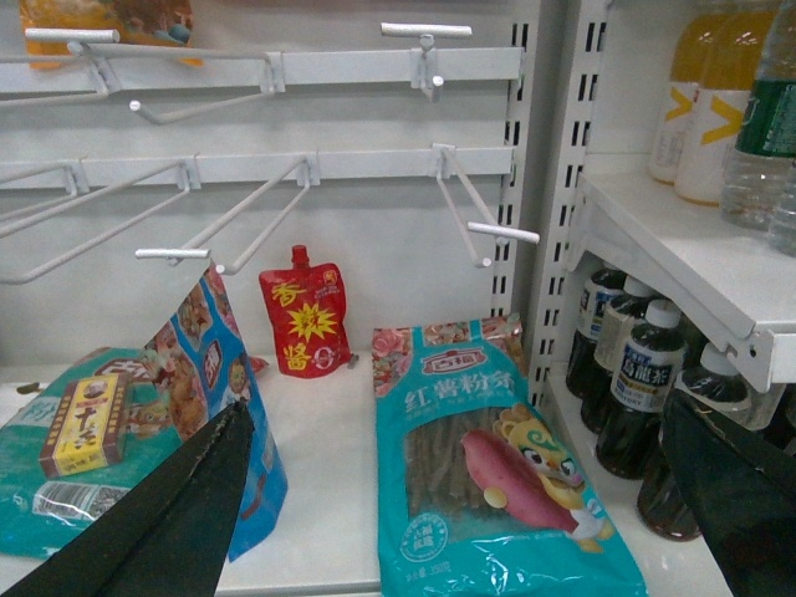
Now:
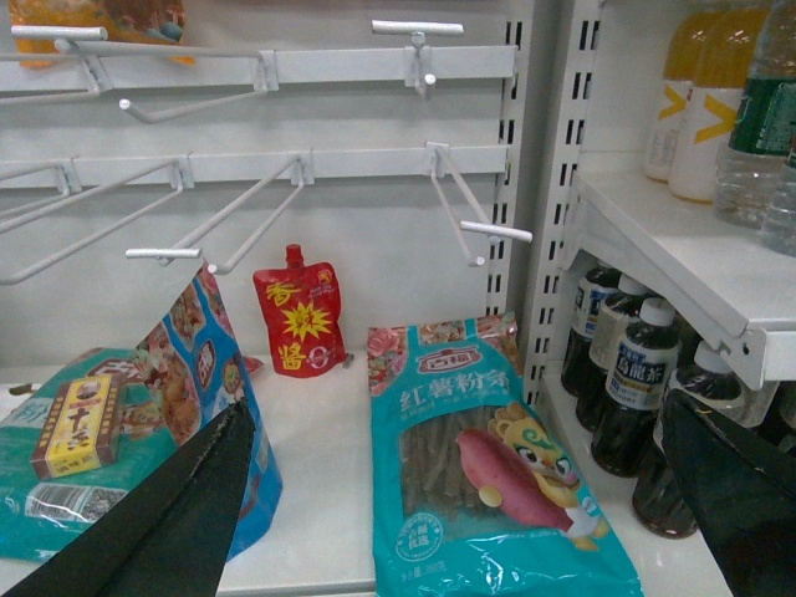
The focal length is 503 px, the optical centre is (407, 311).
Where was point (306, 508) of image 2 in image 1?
[311, 508]
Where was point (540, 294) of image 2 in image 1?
[545, 295]
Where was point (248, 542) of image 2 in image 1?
[253, 542]
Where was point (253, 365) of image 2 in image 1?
[258, 365]
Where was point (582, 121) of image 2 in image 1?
[588, 122]
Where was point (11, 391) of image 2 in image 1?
[19, 390]
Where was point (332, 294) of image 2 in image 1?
[338, 294]
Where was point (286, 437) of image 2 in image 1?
[291, 437]
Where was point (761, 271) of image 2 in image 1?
[768, 273]
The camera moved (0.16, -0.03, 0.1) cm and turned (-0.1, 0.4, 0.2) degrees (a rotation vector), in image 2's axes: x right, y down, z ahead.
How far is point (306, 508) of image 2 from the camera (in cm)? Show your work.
Match in image 1: (311, 508)
Lens distortion: small
Corrected for the turn = (311, 508) rotated by (0.1, -0.4, -0.2) degrees = (308, 508)
Disparity in x = 308 − 306 = 2 px, too small to triangulate
Depth by eye ≈ 47.1 cm
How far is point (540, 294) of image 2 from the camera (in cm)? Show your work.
Match in image 1: (545, 295)
Lens distortion: small
Corrected for the turn = (545, 295) rotated by (0.1, -0.4, -0.2) degrees = (541, 294)
Disparity in x = 541 − 540 = 1 px, too small to triangulate
Depth by eye ≈ 67.9 cm
